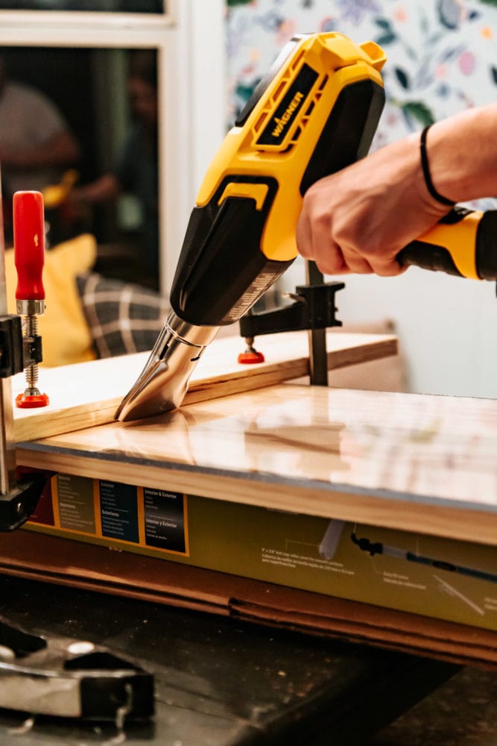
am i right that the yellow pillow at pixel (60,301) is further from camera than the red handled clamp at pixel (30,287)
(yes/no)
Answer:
yes
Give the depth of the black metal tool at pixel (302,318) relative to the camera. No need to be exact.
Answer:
about 1.5 m
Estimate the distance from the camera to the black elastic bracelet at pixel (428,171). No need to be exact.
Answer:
about 1.2 m
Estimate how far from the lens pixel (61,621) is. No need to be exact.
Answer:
about 1.2 m
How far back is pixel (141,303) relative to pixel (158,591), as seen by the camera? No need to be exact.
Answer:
about 1.6 m
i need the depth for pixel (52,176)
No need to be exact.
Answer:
about 3.2 m
